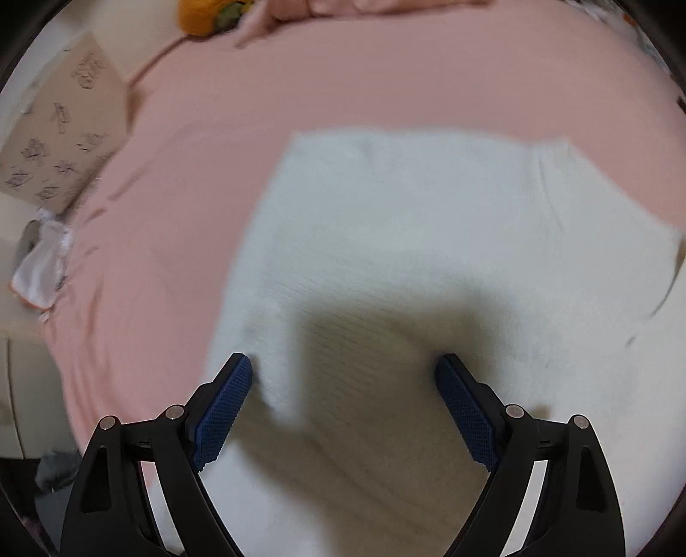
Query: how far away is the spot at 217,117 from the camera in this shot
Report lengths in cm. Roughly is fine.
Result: In camera coordinates, the spot at 217,117 has a depth of 21 centimetres.
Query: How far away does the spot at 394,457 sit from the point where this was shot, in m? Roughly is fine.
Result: Looking through the camera, the spot at 394,457 is about 0.10 metres away.
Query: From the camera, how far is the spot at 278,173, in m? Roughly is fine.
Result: The distance from the camera to the spot at 278,173 is 0.17 metres.
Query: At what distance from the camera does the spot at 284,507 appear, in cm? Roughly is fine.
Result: The camera is separated from the spot at 284,507 by 11 centimetres.
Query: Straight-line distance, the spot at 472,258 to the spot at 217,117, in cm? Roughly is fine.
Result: The estimated distance from the spot at 217,117 to the spot at 472,258 is 27 centimetres.
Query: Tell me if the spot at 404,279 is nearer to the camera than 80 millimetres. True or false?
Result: false
